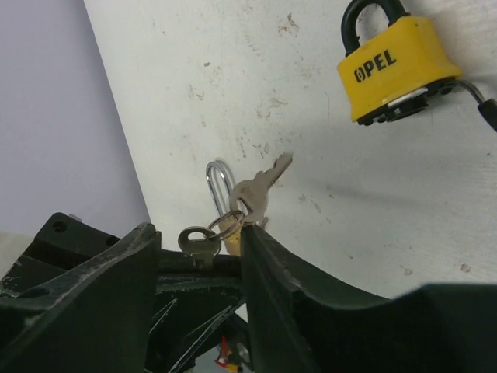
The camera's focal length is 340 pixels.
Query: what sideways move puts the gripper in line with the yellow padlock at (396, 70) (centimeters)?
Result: right by 9.3cm
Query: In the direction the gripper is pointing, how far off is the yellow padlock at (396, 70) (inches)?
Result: 2.4in
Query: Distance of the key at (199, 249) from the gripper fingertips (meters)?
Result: 0.013m
